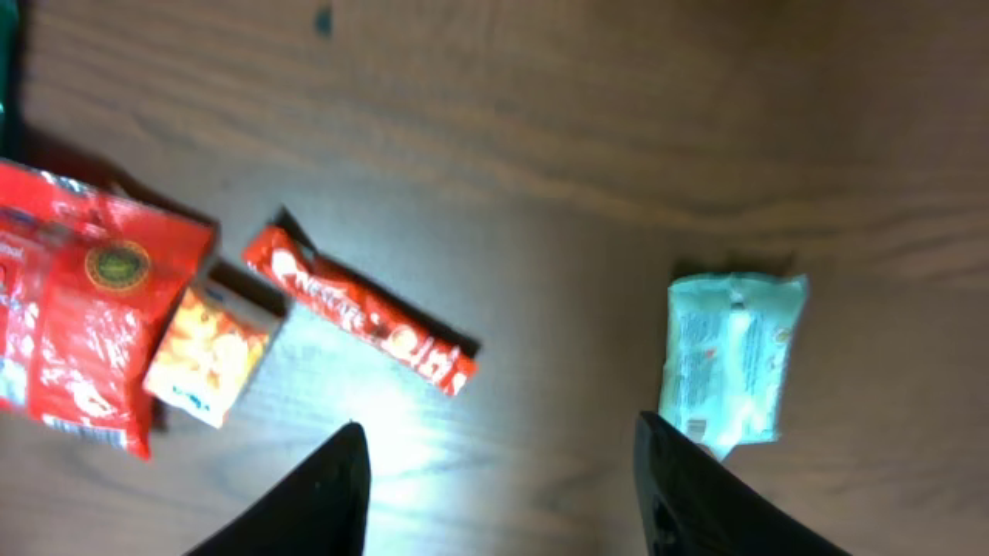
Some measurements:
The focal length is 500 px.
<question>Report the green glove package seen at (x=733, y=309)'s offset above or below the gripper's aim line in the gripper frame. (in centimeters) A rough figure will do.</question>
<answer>down 7 cm</answer>
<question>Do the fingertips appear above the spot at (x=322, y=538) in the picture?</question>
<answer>yep</answer>
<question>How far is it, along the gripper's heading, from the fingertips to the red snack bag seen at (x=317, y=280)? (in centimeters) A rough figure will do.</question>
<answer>20 cm</answer>
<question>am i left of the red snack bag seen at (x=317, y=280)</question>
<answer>nope</answer>
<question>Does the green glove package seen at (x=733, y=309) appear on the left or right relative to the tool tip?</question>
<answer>right</answer>
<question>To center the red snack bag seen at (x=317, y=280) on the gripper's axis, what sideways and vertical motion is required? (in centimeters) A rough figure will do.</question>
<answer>left 10 cm and down 6 cm</answer>
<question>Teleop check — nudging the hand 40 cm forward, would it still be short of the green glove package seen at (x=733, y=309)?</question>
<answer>nope</answer>
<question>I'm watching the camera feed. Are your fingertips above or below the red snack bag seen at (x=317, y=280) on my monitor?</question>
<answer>below</answer>
